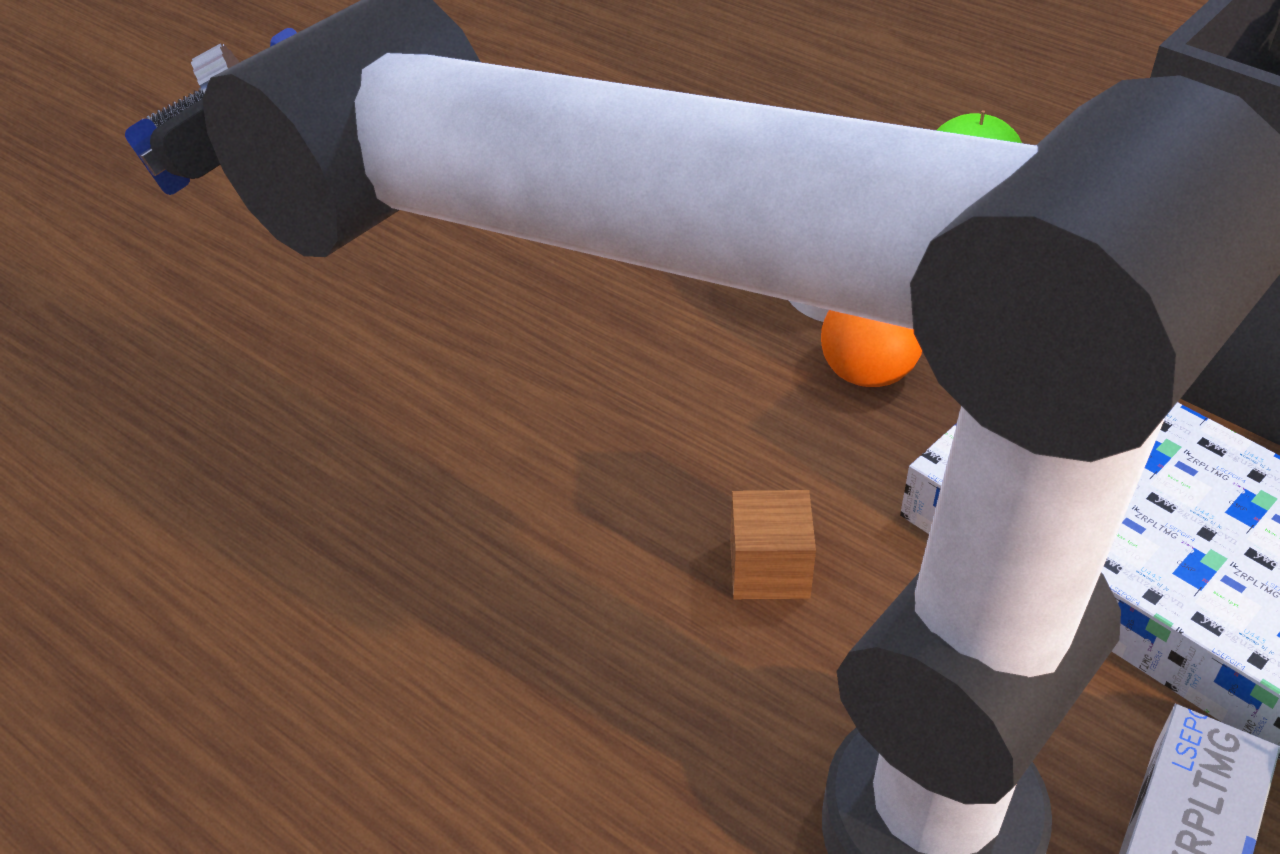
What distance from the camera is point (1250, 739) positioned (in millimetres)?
619

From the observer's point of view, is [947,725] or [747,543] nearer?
[947,725]

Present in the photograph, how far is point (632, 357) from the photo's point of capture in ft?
2.850

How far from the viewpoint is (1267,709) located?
641 millimetres

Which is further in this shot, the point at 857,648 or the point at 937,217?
the point at 857,648

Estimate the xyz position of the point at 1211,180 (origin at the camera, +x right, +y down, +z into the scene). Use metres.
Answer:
(0.151, -0.065, 0.349)

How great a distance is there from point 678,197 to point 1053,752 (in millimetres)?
390

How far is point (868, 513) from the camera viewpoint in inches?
30.36

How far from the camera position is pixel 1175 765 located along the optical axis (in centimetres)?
61.1

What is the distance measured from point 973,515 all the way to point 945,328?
0.281 feet

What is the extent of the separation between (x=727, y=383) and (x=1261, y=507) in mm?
320

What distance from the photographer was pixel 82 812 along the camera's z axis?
65.0 centimetres

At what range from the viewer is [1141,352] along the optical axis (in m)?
0.335

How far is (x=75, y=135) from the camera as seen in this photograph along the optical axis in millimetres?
1067

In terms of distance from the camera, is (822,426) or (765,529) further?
(822,426)

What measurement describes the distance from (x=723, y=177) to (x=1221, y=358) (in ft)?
1.652

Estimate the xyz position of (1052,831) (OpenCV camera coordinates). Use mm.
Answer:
(198, 194, 631)
